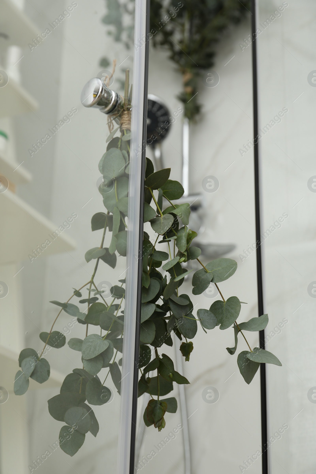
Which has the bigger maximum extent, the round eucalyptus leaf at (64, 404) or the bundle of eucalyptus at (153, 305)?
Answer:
bundle of eucalyptus
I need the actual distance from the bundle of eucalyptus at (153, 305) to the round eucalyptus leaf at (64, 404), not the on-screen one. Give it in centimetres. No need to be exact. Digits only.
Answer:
18
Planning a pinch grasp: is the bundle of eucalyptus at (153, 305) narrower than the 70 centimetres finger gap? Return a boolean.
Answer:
True
